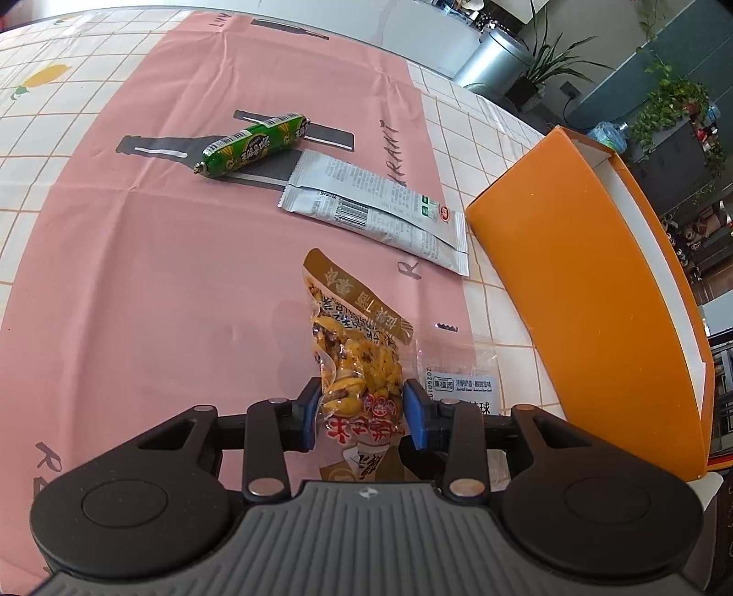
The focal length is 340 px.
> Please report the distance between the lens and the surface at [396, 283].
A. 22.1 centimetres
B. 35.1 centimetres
A
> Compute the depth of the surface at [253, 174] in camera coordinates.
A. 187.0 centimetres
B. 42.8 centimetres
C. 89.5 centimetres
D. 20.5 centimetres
D
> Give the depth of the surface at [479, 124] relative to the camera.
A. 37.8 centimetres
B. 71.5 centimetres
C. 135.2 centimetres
A
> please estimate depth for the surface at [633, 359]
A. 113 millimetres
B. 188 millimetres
B
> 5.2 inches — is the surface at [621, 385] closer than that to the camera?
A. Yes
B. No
B
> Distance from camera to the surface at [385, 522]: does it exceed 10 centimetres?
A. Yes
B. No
B
